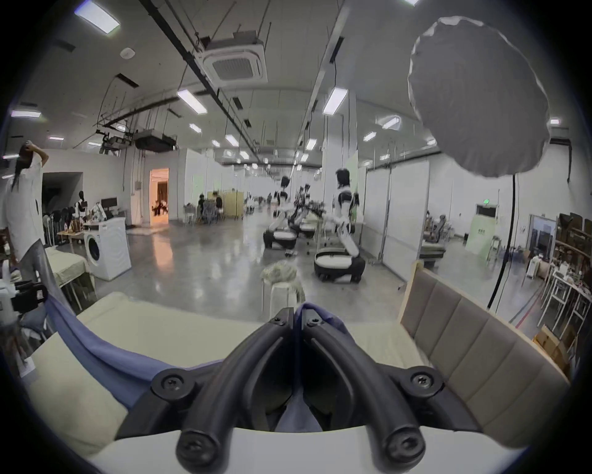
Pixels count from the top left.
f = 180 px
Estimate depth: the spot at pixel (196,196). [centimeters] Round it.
612 centimetres
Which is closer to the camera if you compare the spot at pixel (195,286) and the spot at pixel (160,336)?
the spot at pixel (160,336)
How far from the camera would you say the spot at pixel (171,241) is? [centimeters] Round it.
375 centimetres
